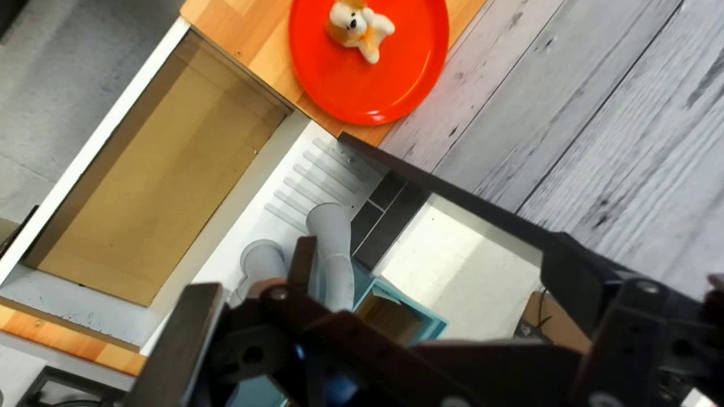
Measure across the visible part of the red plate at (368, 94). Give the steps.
Actual size ≈ 16.8 cm
Edge pixels: (293, 62), (444, 62)
Apparent size = 444 − 293 = 151 px
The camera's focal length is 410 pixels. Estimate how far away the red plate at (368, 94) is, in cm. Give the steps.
Distance = focal length × actual size ÷ apparent size = 410 × 16.8 ÷ 151 = 45.6 cm
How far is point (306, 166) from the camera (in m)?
0.469
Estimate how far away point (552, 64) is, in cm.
34.6
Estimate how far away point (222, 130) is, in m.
0.517
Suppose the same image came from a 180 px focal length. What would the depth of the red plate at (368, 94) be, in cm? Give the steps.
Distance = focal length × actual size ÷ apparent size = 180 × 16.8 ÷ 151 = 20.0 cm
